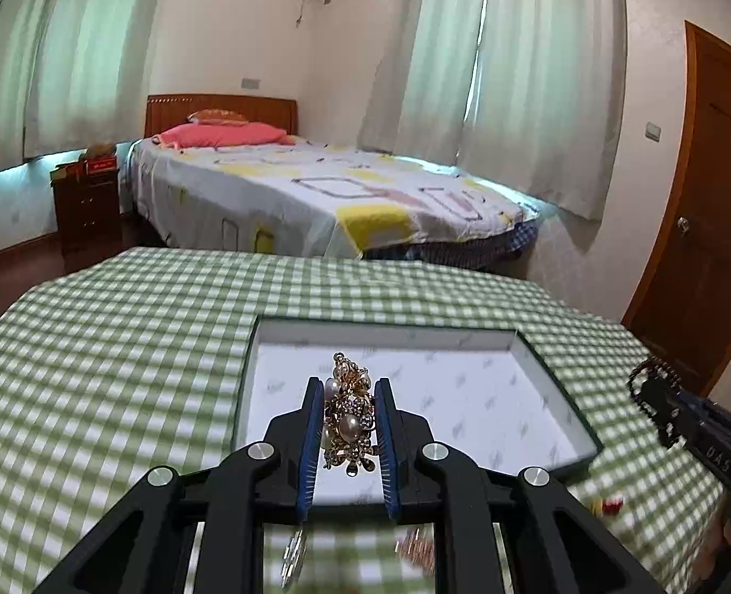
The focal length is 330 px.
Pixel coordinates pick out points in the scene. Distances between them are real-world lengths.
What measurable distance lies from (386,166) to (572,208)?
97.3cm

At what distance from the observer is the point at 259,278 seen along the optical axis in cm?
47.4

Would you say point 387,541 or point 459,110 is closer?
point 387,541

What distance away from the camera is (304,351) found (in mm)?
347

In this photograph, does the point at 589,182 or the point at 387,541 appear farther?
the point at 589,182

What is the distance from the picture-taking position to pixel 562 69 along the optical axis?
117.3 cm

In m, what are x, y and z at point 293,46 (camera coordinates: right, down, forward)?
(-0.604, -2.232, 2.262)

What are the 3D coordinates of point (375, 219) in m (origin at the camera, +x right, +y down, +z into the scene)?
(0.022, -0.161, 0.677)

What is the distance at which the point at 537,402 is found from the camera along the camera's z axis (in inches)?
12.95

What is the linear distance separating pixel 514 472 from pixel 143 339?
0.40 meters

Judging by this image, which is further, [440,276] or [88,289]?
[440,276]

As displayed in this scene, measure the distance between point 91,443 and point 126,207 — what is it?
2.33 m

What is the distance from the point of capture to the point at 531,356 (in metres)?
0.37

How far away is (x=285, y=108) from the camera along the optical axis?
2491 millimetres

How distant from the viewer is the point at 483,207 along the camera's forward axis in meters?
1.30

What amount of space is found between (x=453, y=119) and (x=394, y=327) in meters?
1.77

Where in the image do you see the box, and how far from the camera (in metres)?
[558,390], 0.313 metres

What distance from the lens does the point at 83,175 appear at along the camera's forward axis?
4.201ft
